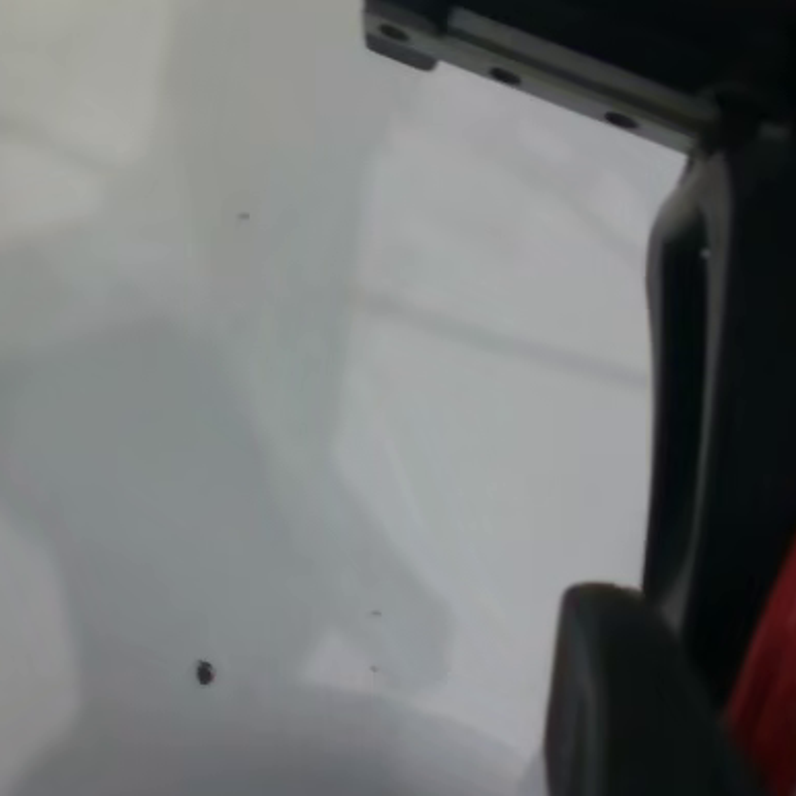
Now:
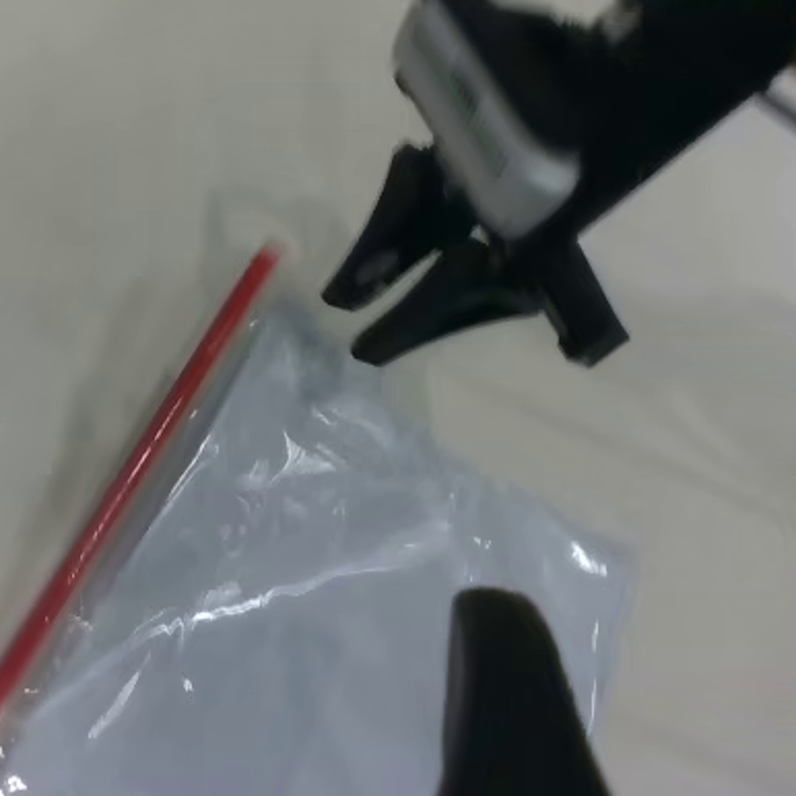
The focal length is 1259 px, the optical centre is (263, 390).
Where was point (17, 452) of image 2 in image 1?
out of view
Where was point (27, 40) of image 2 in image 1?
out of view
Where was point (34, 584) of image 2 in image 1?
out of view
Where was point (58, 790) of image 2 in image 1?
out of view
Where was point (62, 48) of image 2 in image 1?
out of view
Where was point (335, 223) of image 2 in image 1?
out of view
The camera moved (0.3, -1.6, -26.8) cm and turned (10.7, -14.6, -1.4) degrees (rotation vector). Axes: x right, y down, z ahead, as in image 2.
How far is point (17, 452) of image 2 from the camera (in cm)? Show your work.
Match in image 1: out of view, so can't triangulate
Estimated depth: about 49.6 cm
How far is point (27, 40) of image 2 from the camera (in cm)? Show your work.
Match in image 1: out of view, so can't triangulate
Estimated depth: about 57.7 cm
